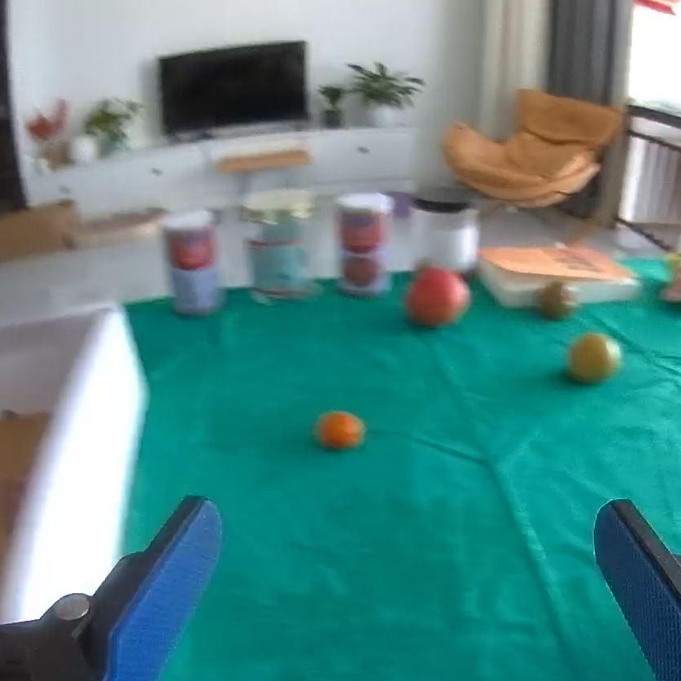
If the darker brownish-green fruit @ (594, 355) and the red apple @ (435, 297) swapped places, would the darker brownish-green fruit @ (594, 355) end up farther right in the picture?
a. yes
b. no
b

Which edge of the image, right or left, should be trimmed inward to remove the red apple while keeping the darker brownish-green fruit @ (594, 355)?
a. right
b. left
b

